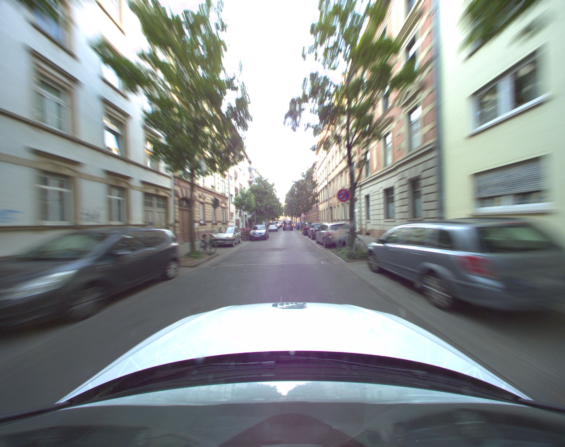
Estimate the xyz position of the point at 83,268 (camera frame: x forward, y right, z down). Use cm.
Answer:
(372, -357, 81)

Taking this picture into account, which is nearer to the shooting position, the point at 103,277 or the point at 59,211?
the point at 103,277

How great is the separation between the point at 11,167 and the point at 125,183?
14.9 ft

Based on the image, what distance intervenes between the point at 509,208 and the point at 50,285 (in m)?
11.2

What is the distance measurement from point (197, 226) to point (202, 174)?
7723mm

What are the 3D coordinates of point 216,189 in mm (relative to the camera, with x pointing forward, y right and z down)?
(25190, -8335, -3798)

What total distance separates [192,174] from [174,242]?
4383 millimetres

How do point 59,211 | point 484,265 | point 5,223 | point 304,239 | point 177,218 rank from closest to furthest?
point 484,265
point 5,223
point 59,211
point 177,218
point 304,239

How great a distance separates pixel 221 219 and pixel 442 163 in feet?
75.9

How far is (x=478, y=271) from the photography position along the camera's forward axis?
2961mm

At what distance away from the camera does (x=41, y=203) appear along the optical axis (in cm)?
716

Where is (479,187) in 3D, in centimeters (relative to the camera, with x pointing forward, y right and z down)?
(745, 680, -119)

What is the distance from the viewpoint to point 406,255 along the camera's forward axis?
4.40m

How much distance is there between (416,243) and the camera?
420cm

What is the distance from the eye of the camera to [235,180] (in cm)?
3632

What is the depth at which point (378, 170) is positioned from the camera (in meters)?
15.2

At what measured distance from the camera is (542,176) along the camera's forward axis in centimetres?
556

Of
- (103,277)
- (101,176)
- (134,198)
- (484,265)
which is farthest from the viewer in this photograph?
(134,198)

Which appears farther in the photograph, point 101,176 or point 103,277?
point 101,176

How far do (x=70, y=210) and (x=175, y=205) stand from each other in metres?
7.24

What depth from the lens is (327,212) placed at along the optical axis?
3588 centimetres

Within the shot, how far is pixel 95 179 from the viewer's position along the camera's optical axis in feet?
30.1

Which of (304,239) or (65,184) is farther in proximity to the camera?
(304,239)
